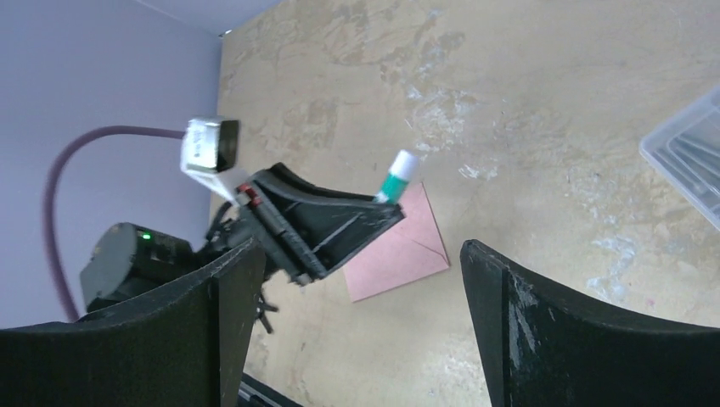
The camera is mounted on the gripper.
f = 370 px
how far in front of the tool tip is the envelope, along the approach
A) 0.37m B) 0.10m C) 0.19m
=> C)
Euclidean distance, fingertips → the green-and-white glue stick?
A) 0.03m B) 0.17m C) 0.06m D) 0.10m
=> B)
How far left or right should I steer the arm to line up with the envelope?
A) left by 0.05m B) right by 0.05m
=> B)
